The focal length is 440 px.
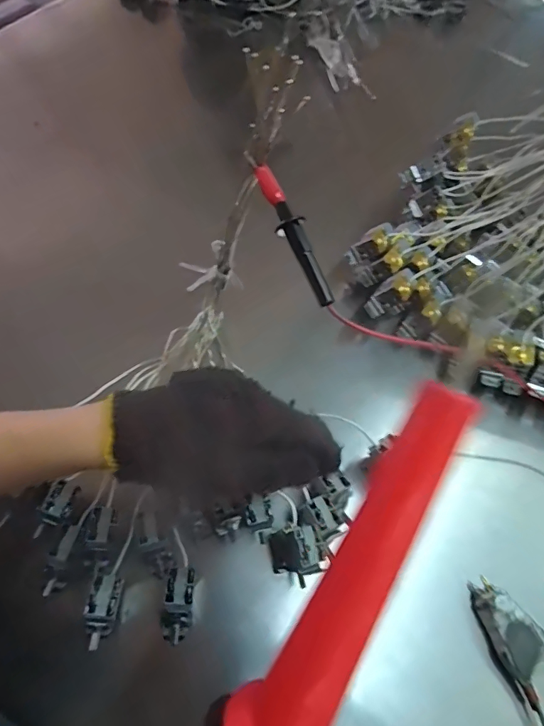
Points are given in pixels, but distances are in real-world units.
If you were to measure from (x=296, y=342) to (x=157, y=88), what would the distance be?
0.839 m

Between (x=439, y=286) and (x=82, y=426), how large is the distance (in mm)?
445

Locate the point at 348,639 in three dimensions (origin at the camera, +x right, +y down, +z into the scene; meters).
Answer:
(0.028, 0.100, 0.159)

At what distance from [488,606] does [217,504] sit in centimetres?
25.8

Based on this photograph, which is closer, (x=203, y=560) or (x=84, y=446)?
(x=84, y=446)

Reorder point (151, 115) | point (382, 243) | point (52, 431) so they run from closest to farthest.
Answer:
point (52, 431)
point (382, 243)
point (151, 115)

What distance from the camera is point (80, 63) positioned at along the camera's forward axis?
980mm

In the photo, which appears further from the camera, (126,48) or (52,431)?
(126,48)

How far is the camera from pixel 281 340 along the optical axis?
0.632 metres

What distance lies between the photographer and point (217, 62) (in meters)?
1.055

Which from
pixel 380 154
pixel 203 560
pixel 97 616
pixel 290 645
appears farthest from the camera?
pixel 380 154

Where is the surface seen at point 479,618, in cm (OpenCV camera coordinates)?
(18.8, 23.2, 39.5)

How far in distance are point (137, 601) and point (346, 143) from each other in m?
0.874

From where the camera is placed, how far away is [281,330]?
0.631m

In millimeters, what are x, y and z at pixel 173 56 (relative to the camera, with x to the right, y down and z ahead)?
(-230, -721, 1055)

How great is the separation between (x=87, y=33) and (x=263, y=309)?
0.796 m

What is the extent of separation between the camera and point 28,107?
0.944 meters

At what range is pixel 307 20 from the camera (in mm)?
877

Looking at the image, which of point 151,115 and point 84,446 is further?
point 151,115

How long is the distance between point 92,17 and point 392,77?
736mm

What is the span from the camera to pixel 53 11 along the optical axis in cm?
93.3

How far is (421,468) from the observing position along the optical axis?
14.0cm

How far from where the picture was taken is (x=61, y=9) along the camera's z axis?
0.937m
